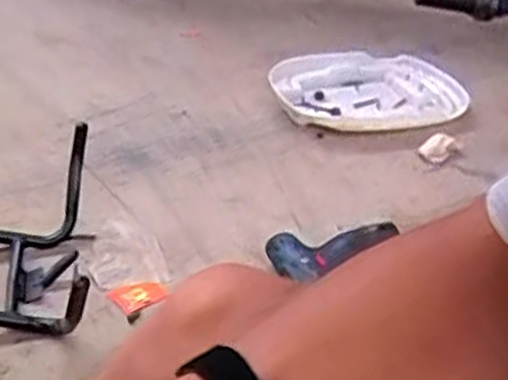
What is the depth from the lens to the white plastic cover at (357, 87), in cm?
147.3
